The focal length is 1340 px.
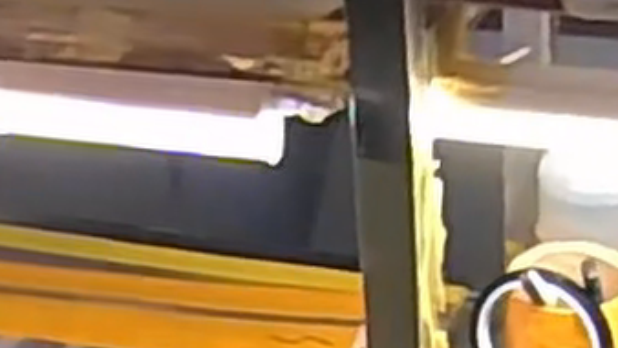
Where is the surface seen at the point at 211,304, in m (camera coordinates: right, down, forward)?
(-0.073, 0.097, 0.989)

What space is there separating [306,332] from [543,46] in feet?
0.836

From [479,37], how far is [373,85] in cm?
26.1

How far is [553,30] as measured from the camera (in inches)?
34.02

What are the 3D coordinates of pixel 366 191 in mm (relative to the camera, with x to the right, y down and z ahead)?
(28, 8, 649)

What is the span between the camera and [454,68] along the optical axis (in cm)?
68.2

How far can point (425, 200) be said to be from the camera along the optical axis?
0.654 m

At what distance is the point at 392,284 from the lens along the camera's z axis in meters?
0.670

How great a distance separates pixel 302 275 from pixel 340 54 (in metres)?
0.426

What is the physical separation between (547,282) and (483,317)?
58mm

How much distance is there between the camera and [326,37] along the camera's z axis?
2.070ft

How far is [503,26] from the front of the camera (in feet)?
2.846

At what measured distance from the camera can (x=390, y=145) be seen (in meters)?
0.637

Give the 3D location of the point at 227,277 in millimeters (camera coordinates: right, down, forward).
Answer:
(-63, 80, 1028)

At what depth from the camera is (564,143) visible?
87.6 centimetres

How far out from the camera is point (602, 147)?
864mm

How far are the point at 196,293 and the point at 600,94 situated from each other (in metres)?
0.337
